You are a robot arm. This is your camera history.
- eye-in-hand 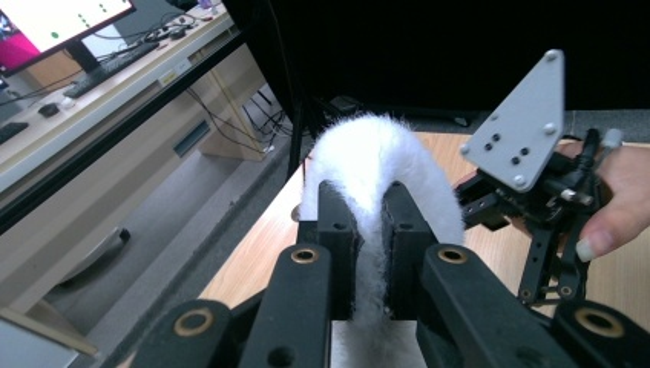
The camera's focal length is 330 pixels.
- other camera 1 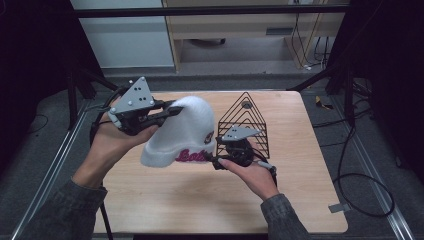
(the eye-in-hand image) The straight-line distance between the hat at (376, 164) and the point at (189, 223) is 1.76 meters.
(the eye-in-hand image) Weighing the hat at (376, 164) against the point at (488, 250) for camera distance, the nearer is the hat at (376, 164).
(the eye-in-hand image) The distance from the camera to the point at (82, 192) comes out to 1.21 meters.
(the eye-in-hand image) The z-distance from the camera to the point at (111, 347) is 1.30 meters.
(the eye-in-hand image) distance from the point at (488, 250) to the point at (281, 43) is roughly 1.24 meters
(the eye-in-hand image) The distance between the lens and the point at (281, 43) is 1.40 meters.
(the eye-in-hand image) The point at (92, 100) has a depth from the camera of 1.20 meters.
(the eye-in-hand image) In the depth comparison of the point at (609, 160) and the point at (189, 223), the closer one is the point at (609, 160).
